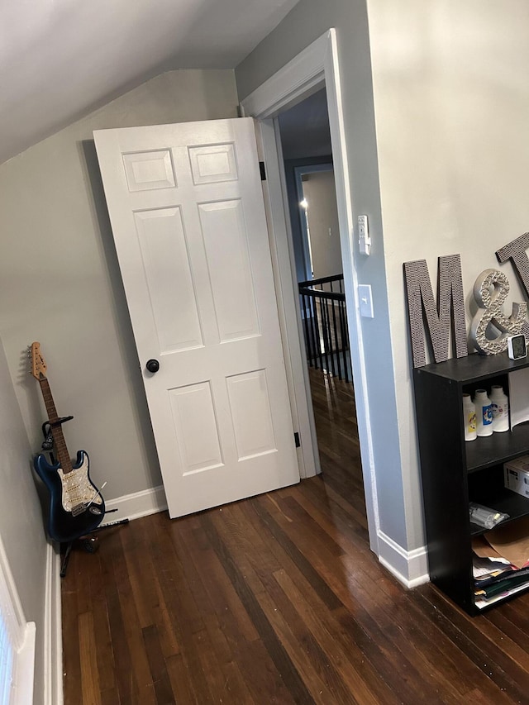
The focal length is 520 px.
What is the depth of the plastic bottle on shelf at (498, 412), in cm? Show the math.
Opposite edges: (497, 385), (502, 433)
Real size ≈ 18.6 cm
Apparent size = sqrt((502 - 497)^2 + (433 - 385)^2) = 48 px
Distance from the camera = focal length * real size / apparent size = 520 * 18.6 / 48 = 201.5 cm
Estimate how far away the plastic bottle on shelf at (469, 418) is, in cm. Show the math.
Opposite edges: (468, 394), (471, 441)
Real size ≈ 17.7 cm
Apparent size = sqrt((471 - 468)^2 + (441 - 394)^2) = 47 px
Distance from the camera = focal length * real size / apparent size = 520 * 17.7 / 47 = 195.8 cm
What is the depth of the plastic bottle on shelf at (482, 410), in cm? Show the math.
Opposite edges: (481, 389), (486, 437)
Real size ≈ 18.4 cm
Apparent size = sqrt((486 - 481)^2 + (437 - 389)^2) = 48 px
Distance from the camera = focal length * real size / apparent size = 520 * 18.4 / 48 = 199.3 cm
